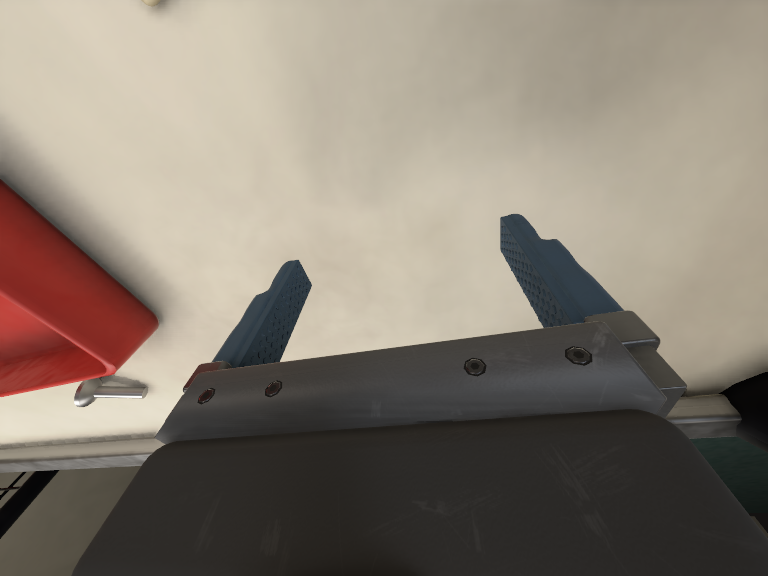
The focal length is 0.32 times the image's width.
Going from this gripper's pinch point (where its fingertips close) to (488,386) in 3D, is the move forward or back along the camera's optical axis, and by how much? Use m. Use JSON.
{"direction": "back", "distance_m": 0.097}

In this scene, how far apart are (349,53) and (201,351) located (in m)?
0.318

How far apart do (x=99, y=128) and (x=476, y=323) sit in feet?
1.017

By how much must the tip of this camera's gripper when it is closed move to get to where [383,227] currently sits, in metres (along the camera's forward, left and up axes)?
(0.049, 0.007, 0.026)

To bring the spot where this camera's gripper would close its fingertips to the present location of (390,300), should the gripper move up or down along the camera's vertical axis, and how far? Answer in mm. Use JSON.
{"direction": "down", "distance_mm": 30}

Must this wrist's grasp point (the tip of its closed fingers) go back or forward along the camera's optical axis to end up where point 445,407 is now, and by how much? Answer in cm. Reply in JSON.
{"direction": "back", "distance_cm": 9.8}

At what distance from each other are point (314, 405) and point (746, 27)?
0.817 feet

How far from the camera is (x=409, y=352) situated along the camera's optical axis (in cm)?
6.8

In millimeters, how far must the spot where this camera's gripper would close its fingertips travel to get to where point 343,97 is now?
94

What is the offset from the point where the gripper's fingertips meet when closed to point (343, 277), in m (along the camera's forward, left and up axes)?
(0.080, 0.041, -0.010)

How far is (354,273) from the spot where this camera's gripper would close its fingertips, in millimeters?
83

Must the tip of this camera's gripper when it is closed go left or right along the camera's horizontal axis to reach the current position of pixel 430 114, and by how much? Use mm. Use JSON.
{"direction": "right", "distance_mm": 20}

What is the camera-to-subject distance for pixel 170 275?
242 mm

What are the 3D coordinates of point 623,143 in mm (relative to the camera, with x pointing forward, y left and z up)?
(161, -141, 85)

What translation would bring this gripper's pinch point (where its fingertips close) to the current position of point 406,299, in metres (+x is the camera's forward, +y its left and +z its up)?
(0.091, -0.013, -0.029)

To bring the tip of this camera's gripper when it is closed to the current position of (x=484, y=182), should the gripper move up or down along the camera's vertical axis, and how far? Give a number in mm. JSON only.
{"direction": "up", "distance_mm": 50}

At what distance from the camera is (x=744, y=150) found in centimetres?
16.0

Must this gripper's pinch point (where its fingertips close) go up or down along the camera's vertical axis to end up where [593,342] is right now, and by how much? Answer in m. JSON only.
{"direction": "down", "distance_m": 0.030}

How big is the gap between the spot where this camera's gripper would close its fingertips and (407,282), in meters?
0.082

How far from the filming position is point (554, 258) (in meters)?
0.100
